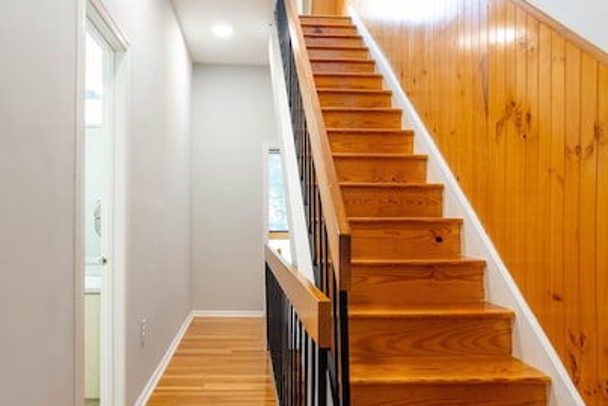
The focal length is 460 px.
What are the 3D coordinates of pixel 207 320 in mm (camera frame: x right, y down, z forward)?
(-1056, 1292, 5058)

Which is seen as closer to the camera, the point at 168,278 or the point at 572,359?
the point at 572,359

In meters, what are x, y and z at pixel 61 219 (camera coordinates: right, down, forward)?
(-0.84, 0.06, 1.61)

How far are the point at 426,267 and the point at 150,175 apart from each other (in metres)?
1.98

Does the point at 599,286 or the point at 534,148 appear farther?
the point at 534,148

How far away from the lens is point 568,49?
1.57 m

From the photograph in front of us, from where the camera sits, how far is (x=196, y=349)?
4026 mm

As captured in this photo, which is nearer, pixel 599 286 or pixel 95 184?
pixel 599 286

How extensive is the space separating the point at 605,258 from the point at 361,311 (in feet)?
2.90

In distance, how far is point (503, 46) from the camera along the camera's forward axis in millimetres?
1996

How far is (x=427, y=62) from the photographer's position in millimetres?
2796

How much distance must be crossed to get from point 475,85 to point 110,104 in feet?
6.18

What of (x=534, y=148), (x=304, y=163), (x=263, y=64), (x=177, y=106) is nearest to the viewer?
(x=534, y=148)

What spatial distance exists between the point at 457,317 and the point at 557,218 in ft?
1.78

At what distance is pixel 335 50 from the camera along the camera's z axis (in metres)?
4.04

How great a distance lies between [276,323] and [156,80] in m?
1.93

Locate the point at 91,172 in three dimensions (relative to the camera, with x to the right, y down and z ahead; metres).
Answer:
(-1.62, -0.23, 3.55)

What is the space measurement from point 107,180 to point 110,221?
0.22 metres

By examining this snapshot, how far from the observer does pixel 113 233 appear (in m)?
2.46

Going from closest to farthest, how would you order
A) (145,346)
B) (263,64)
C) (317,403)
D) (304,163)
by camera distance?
(317,403), (304,163), (145,346), (263,64)

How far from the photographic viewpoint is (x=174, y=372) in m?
3.46

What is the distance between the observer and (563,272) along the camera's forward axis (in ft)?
5.29

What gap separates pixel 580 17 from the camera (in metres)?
1.55
